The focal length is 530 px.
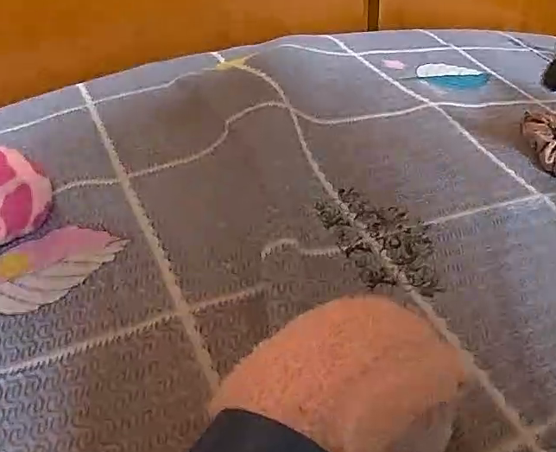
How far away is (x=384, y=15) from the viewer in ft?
1.660

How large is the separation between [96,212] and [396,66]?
0.859 ft

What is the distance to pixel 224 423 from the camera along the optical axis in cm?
10.5

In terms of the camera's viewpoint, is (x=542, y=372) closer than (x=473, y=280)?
Yes

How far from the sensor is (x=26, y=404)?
14.8 centimetres

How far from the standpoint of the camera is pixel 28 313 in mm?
182

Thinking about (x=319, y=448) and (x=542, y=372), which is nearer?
(x=319, y=448)

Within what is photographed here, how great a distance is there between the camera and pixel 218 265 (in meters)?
0.203

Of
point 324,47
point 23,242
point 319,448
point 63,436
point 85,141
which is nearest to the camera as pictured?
point 319,448

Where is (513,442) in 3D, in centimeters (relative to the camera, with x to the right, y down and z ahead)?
(7.1, 6.1, 13.7)

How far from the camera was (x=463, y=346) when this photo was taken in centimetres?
17.0

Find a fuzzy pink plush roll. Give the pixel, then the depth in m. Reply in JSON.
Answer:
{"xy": [327, 387], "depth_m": 0.110}

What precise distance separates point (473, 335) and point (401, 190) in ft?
0.303

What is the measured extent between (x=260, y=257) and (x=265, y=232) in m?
0.016

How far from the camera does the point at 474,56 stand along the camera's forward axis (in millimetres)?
435

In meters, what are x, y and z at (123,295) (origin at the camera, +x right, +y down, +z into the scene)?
(-0.057, 0.024, 0.190)

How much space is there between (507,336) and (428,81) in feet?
0.811

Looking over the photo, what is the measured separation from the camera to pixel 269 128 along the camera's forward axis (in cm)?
29.4
